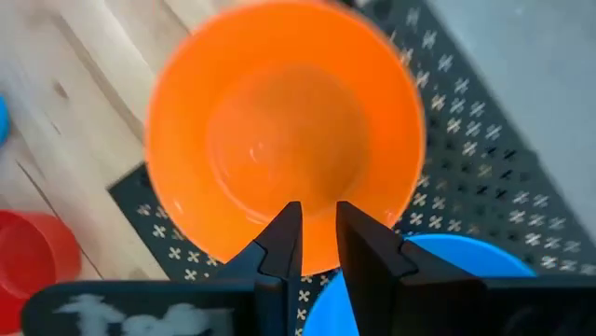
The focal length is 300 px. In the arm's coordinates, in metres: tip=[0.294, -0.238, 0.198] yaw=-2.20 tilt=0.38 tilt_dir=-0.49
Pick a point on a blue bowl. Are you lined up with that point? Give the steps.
Blue bowl: at (472, 255)
Where the gripper would land: (318, 189)
Gap right in the image ≈ 0.063 m
Gap up in the image ≈ -0.019 m
Image right, in the arm's axes = (cos(yaw), sin(yaw)) = (cos(-2.20), sin(-2.20)) = (-0.589, -0.808)
Image up, in the arm's axes = (-sin(yaw), cos(yaw)) = (0.808, -0.589)
Move = gap right * image right + gap up * image up = 0.063 * (-0.589, -0.808) + (-0.019) * (0.808, -0.589) = (-0.052, -0.040) m
Target = tip + move = (0.294, -0.238) + (-0.052, -0.040) = (0.242, -0.278) m
Length of the move = sqrt((-0.052)^2 + (-0.040)^2) = 0.066 m
Lined up (within 0.02 m)? 0.066 >= 0.02, so no
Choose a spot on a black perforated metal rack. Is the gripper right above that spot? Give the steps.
Black perforated metal rack: at (487, 199)
Where the gripper would land: (318, 189)
Gap right in the image ≈ 0.095 m
Gap up in the image ≈ 0.001 m
Image right, in the arm's axes = (cos(yaw), sin(yaw)) = (cos(-2.20), sin(-2.20)) = (-0.589, -0.808)
Image up, in the arm's axes = (-sin(yaw), cos(yaw)) = (0.808, -0.589)
Move = gap right * image right + gap up * image up = 0.095 * (-0.589, -0.808) + 0.001 * (0.808, -0.589) = (-0.055, -0.077) m
Target = tip + move = (0.294, -0.238) + (-0.055, -0.077) = (0.239, -0.315) m
Length of the move = sqrt((-0.055)^2 + (-0.077)^2) = 0.095 m
Lined up (within 0.02 m)? 0.095 >= 0.02, so no
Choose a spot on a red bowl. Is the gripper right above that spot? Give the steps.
Red bowl: at (40, 251)
Where the gripper would land: (318, 189)
Gap right in the image ≈ -0.292 m
Gap up in the image ≈ -0.066 m
Image right, in the arm's axes = (cos(yaw), sin(yaw)) = (cos(-2.20), sin(-2.20)) = (-0.589, -0.808)
Image up, in the arm's axes = (-sin(yaw), cos(yaw)) = (0.808, -0.589)
Move = gap right * image right + gap up * image up = -0.292 * (-0.589, -0.808) + (-0.066) * (0.808, -0.589) = (0.119, 0.275) m
Target = tip + move = (0.294, -0.238) + (0.119, 0.275) = (0.413, 0.037) m
Length of the move = sqrt(0.119^2 + 0.275^2) = 0.300 m
Lined up (within 0.02 m)? 0.300 >= 0.02, so no
